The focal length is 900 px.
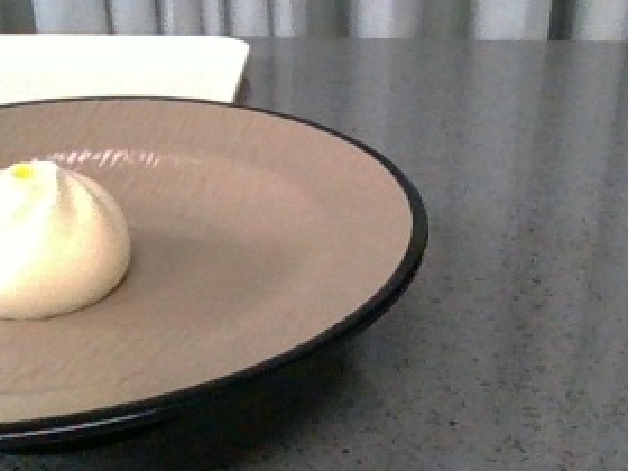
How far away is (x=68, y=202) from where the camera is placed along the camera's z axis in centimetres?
26.3

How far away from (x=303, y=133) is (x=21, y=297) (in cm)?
12.8

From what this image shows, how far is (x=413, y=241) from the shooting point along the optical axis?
0.257 meters

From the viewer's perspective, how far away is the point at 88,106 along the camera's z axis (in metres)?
0.364

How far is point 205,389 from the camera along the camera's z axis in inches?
7.49

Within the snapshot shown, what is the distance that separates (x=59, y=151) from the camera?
0.354 meters

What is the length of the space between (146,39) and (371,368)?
0.442 metres

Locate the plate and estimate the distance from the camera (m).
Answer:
(279, 270), 0.286 m

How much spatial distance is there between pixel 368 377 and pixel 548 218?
155mm

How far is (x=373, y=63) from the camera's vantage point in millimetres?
633

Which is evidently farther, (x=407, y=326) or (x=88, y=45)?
(x=88, y=45)

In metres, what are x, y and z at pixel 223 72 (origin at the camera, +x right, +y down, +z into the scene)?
(-0.057, -0.101, 0.577)

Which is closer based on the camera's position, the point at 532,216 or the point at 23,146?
the point at 23,146

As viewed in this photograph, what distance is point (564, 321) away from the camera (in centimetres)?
30.6

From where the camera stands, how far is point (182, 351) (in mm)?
253

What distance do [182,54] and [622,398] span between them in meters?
0.430

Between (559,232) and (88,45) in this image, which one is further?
(88,45)

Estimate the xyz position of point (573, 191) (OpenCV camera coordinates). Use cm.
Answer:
(12.1, -2.0, 41.8)
